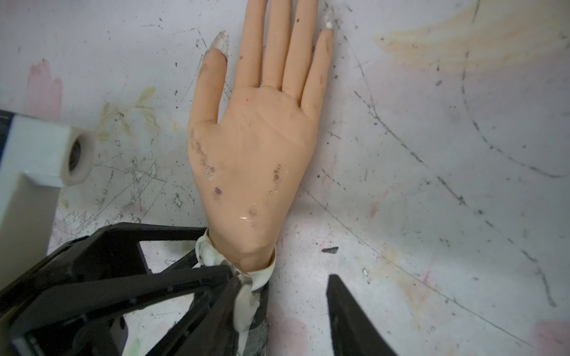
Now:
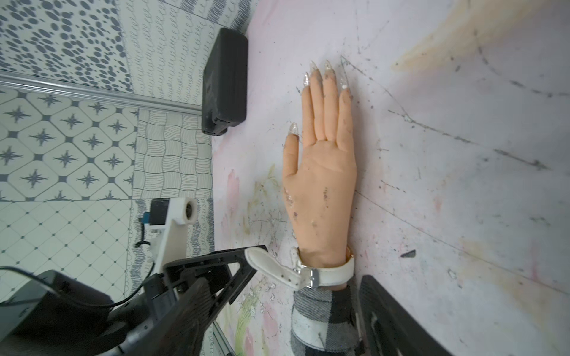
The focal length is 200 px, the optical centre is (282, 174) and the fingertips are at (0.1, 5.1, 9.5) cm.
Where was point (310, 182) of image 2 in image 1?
[249, 148]
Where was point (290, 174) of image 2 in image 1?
[208, 120]
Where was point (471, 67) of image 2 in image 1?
[450, 88]
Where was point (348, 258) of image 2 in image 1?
[273, 252]
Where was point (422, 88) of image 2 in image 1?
[399, 86]
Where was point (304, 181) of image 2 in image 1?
[238, 143]
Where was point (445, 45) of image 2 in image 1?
[437, 50]
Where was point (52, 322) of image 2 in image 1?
out of view
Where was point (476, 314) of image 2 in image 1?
[374, 303]
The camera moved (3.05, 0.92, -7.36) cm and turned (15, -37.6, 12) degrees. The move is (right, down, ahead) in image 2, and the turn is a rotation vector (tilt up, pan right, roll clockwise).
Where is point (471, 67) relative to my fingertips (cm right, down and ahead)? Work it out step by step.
In image 1: (450, 88)
Lens distortion: small
Corrected for the turn = (450, 88) rotated by (-15, 37.6, -12) degrees = (878, -51)
Parallax in x = 878 − 471 = 407 px
Pixels from centre = 878 − 282 = 596 px
Depth = (focal length × move right − pixels from centre × move ahead) / parallax = (200 × 3.05 − 596 × (-7.36)) / 407 = (610 − (-4386.56)) / 407 = 4996.56 / 407 = 12.3 cm
Right of the camera ≈ 11.7 cm
Down from the camera ≈ -6.2 cm
From the fingertips = (right, down, depth) − fingertips = (11.7, -6.2, 12.3) − (0.1, 5.1, 9.5) = (11.6, -11.3, 2.8) cm
Between the fingers? no
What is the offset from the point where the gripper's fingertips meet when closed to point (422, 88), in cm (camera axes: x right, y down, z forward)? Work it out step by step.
In image 1: (399, 86)
Lens distortion: small
Corrected for the turn = (399, 86) rotated by (-15, 37.6, -12) degrees = (649, 30)
Parallax in x = 649 − 422 = 227 px
Pixels from centre = 649 − 282 = 367 px
Depth = (focal length × move right − pixels from centre × move ahead) / parallax = (200 × 3.05 − 367 × (-7.36)) / 227 = (610 − (-2701.12)) / 227 = 3311.12 / 227 = 14.6 cm
Right of the camera ≈ 10.3 cm
Down from the camera ≈ -5.8 cm
From the fingertips = (right, down, depth) − fingertips = (10.3, -5.8, 14.6) − (0.1, 5.1, 9.5) = (10.2, -10.9, 5.1) cm
Between the fingers? no
